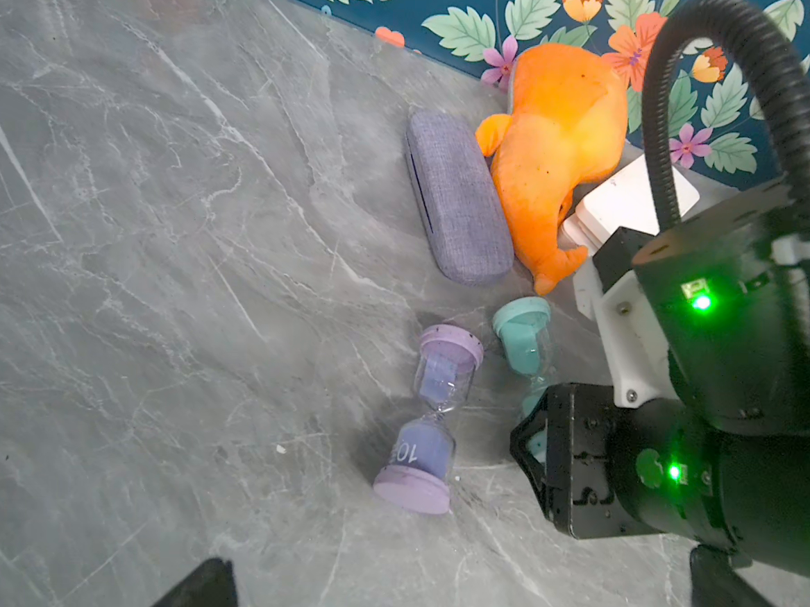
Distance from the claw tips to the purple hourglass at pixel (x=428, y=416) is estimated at 198 mm.
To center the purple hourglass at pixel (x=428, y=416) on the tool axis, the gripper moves 26 mm to the left and 96 mm down.
